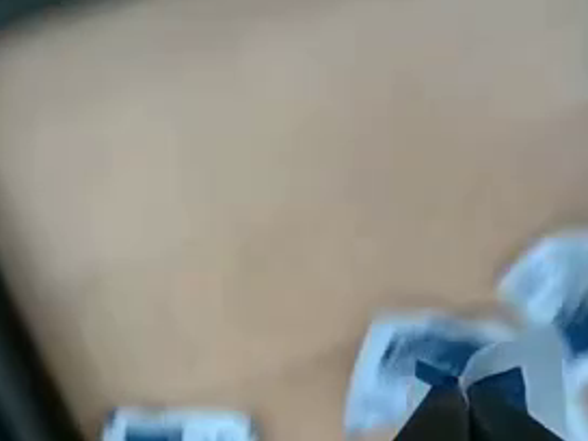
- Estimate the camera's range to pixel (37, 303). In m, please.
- Estimated at 0.220 m.
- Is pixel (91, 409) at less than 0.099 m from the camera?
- No
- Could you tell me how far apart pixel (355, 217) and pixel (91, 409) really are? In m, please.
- approx 0.102 m
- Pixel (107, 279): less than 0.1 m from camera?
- No
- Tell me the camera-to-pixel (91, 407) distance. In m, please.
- Approximately 0.223 m.
